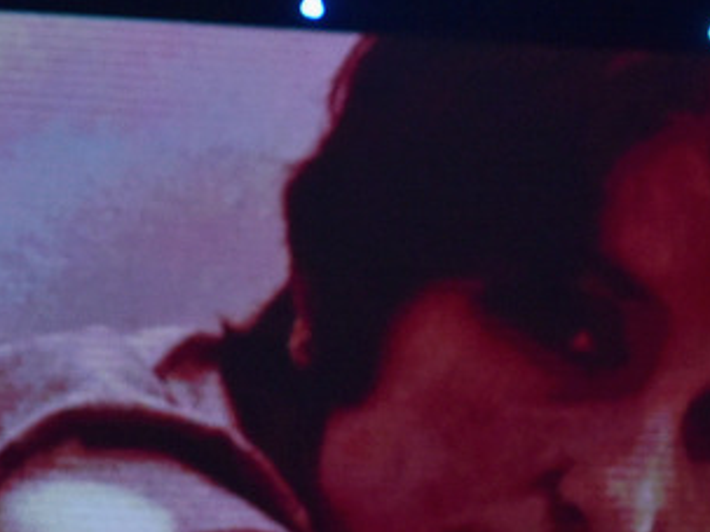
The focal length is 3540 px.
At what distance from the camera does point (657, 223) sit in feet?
25.1

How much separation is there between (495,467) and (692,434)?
449 millimetres

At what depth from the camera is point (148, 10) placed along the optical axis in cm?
745

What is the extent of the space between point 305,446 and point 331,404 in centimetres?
11

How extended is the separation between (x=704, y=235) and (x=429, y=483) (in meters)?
0.83

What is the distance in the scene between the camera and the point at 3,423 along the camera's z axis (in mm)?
7184

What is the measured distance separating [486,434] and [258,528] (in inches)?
21.5

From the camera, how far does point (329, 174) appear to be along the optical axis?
745cm

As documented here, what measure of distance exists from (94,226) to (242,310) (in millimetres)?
354

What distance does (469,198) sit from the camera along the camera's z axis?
297 inches

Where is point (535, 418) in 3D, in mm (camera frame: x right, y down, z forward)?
(381, 322, 7517)

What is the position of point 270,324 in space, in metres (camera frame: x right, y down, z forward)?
(-0.18, 0.12, 7.37)

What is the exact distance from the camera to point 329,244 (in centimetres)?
743

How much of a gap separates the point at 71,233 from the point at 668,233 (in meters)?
1.31

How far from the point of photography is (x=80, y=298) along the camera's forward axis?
23.9 feet

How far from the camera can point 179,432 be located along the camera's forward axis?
7303 millimetres

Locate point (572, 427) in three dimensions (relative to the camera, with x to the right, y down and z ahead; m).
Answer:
(0.46, 0.34, 7.53)

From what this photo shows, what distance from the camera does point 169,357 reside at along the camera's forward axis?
24.0 feet
